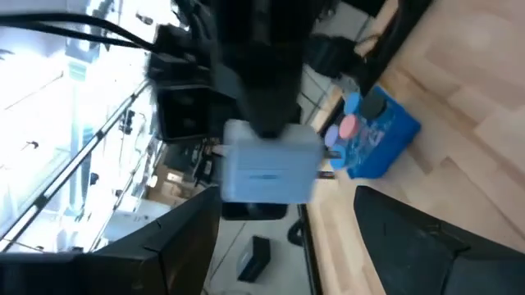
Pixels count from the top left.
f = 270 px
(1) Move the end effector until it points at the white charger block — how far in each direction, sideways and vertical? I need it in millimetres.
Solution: left by 7 millimeters, up by 6 millimeters
